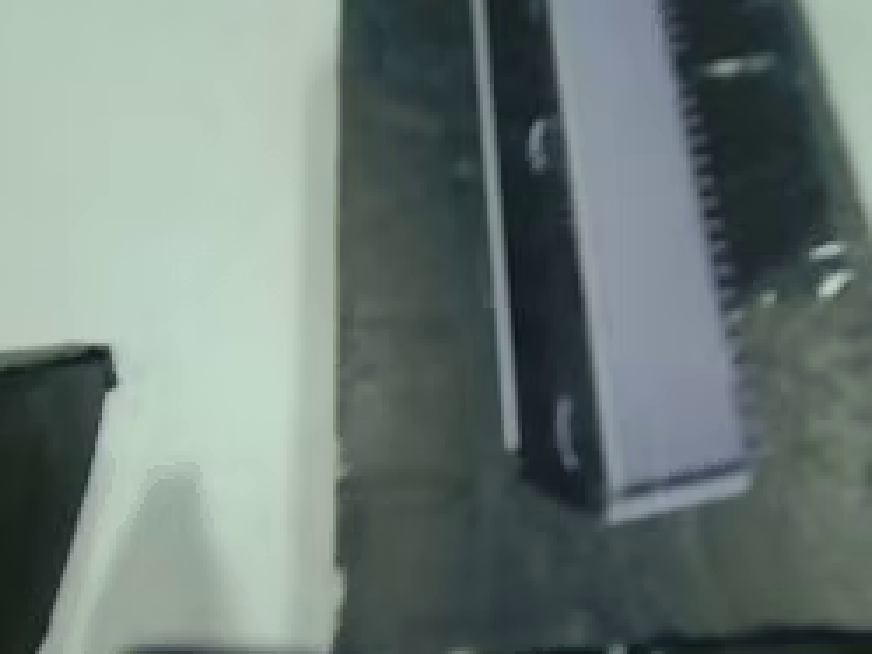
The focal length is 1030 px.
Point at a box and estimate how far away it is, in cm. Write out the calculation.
Position in the image: (639, 421)
Edge pixels: (340, 261), (868, 222)
Size in the image = sqrt((868 - 340)^2 + (261 - 222)^2) = 529 px
True size ≈ 5.3 cm
Distance = focal length * true size / size in the image = 1030 * 5.3 / 529 = 10.3 cm
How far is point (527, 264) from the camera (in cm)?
10.3
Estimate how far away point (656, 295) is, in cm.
10.0
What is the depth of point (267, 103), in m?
0.177
